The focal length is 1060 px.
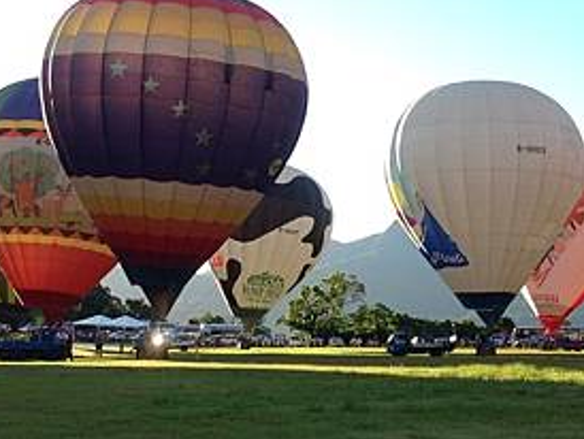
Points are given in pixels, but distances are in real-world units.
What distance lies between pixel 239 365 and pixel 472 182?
47.9 ft

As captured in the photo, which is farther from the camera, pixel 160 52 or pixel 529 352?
pixel 529 352

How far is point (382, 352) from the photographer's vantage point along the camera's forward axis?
47.0 metres

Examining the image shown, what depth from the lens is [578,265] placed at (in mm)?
51756

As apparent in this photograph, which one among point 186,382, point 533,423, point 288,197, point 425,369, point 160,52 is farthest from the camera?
point 288,197

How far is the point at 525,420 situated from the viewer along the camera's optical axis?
43.4 feet

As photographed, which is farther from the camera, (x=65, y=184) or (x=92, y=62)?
(x=65, y=184)

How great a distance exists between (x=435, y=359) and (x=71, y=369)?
45.3 ft

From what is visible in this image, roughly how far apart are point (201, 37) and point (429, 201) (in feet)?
46.5

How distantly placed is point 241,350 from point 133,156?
901 inches

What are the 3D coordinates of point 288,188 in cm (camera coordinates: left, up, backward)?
(19, 175, -5977)

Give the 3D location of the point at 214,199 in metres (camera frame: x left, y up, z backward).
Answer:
(2.42, 0.64, -32.96)

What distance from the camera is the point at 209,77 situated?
31.8 m

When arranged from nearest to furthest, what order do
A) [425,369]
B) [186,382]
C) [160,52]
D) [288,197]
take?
[186,382] → [425,369] → [160,52] → [288,197]

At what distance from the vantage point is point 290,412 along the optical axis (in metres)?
14.7

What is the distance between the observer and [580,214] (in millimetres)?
51033

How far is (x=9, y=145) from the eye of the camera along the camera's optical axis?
130ft

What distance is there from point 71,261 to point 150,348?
15.2 ft

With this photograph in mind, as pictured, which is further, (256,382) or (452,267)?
(452,267)

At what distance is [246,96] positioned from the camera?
32430mm

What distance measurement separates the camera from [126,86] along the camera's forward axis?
3155 cm

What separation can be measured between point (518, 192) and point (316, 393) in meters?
24.7

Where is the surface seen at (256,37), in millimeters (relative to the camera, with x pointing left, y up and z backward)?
(1109, 5738, -33185)
